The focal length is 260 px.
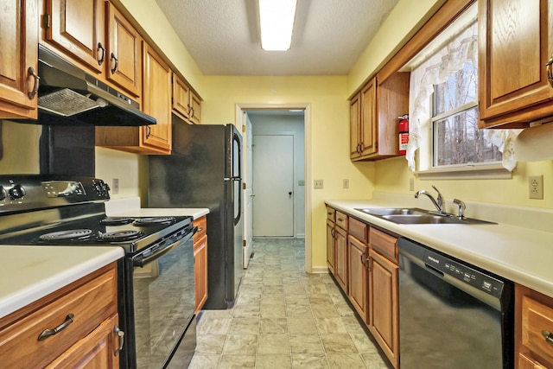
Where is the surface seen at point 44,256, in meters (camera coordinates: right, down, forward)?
(-0.72, 0.22, 0.82)

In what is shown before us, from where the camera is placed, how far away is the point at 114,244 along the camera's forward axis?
98 centimetres

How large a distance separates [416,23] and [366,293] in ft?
5.82

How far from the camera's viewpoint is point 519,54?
94 cm

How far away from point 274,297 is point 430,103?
2.17m

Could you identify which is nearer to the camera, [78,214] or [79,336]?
[79,336]

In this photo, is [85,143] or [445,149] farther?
[445,149]

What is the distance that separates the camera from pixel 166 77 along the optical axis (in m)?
2.16

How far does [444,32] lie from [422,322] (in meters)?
1.60

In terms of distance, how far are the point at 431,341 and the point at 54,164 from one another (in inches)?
76.4

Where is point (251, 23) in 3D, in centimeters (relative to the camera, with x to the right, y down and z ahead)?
(-20, -128, 212)

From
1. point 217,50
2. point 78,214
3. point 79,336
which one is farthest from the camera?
point 217,50

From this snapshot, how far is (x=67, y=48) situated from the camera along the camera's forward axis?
1133 millimetres

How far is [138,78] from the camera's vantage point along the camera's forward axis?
1.72 metres

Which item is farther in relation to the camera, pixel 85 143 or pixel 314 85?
pixel 314 85

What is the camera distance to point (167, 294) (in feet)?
4.25

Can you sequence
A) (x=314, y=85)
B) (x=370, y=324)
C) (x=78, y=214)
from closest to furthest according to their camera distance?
(x=78, y=214), (x=370, y=324), (x=314, y=85)

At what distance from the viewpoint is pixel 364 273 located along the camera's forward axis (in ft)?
6.00

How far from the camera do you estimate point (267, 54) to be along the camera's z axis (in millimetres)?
2598

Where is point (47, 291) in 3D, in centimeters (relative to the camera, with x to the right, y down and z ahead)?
(-54, 25, 62)

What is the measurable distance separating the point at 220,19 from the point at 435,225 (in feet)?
6.76

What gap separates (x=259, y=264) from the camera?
344cm

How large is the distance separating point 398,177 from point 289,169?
2563 mm
